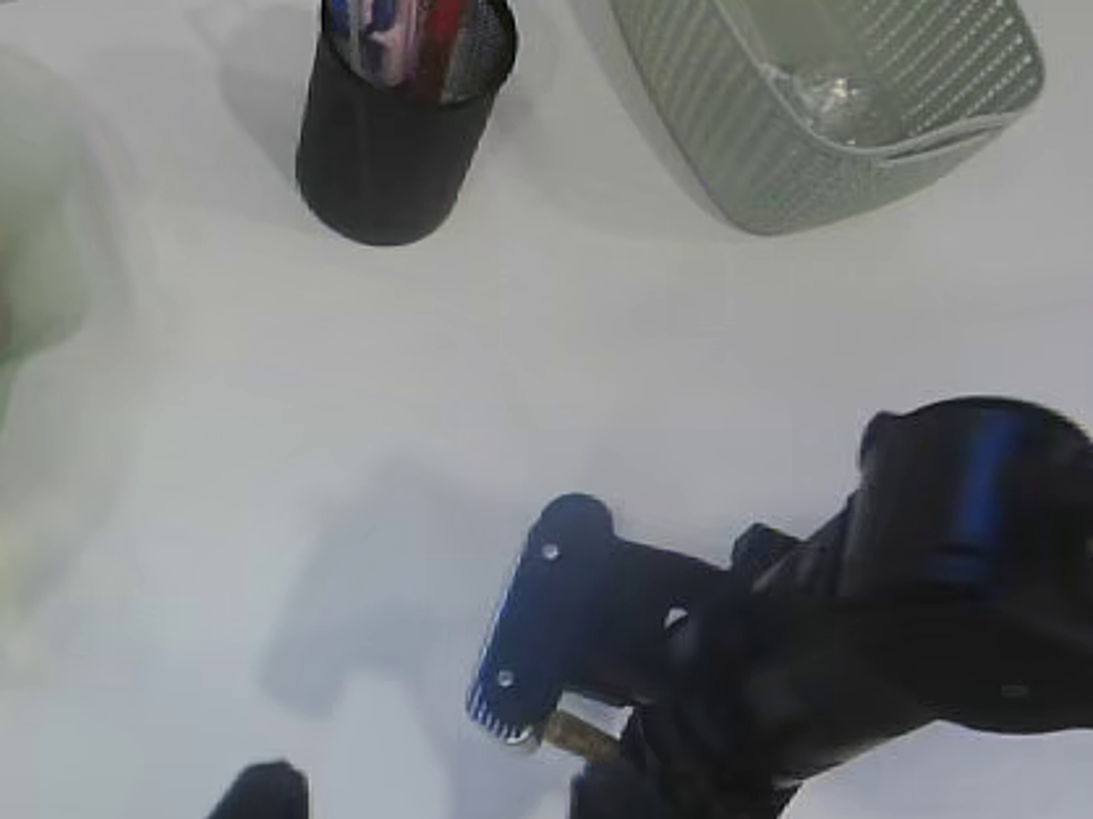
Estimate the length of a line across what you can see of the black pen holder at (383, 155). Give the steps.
True size ≈ 7.6 cm
Opposite edges: (309, 92), (484, 121)
Size in the image = sqrt((484 - 309)^2 + (121 - 92)^2) = 177 px
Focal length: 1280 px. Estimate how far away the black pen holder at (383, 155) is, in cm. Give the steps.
Distance from the camera = focal length * true size / size in the image = 1280 * 7.6 / 177 = 55.0 cm
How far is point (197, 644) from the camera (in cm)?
52.6
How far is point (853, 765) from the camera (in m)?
0.560
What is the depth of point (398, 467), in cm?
57.1
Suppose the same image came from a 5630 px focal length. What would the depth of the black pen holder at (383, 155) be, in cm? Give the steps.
Distance from the camera = focal length * true size / size in the image = 5630 * 7.6 / 177 = 241.7 cm
